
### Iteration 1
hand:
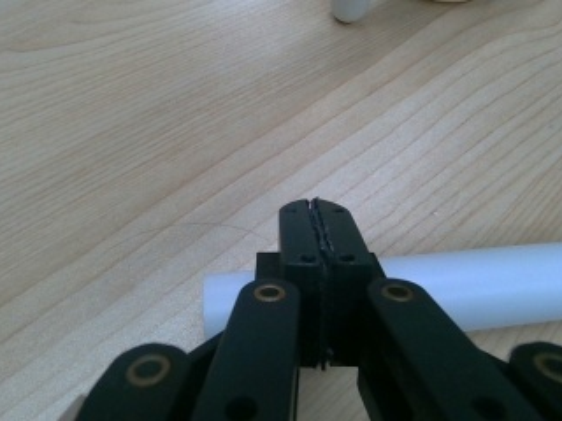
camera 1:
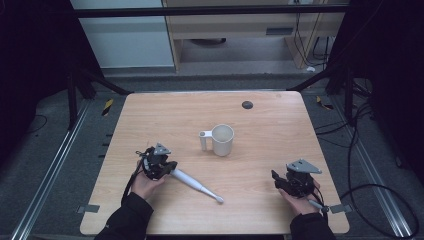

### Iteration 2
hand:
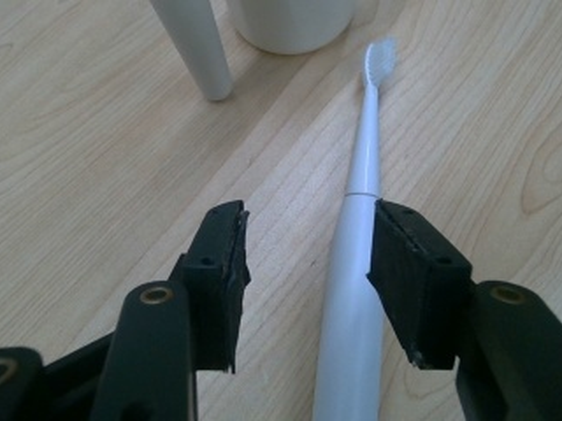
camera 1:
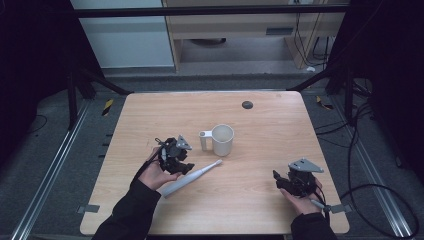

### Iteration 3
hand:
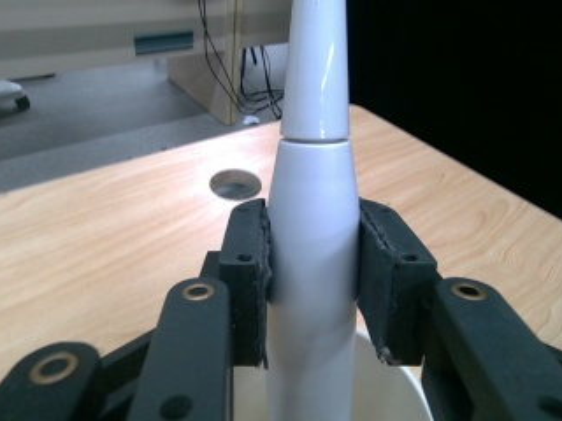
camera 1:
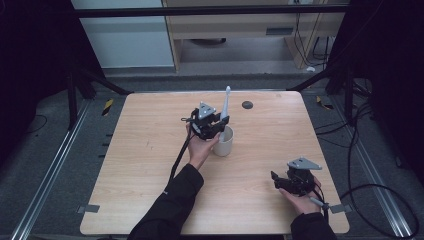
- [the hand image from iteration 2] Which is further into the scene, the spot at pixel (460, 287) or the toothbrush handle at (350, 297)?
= toothbrush handle at (350, 297)
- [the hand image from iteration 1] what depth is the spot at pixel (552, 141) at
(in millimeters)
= 160
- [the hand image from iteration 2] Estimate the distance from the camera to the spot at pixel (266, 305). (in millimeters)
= 172
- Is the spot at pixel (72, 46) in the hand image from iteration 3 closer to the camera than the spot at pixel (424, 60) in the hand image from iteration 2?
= No
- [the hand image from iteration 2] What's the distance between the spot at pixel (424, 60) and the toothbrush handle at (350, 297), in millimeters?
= 130
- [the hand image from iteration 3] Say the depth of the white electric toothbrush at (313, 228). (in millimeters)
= 90
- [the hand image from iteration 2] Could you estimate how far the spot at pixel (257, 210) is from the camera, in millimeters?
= 184
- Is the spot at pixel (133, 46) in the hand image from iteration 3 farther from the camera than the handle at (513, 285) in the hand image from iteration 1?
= Yes
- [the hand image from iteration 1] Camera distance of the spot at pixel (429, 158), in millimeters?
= 153
